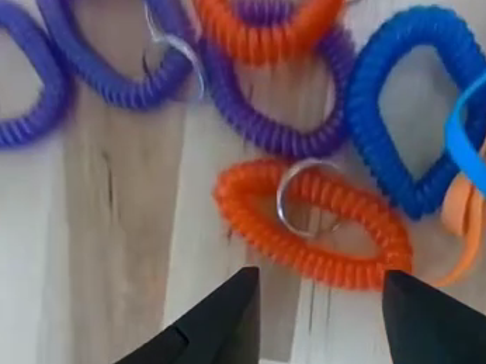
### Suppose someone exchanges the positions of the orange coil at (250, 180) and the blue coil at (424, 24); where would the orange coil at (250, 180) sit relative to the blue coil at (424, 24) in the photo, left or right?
Right

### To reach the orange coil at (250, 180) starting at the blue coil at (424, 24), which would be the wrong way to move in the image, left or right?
Right

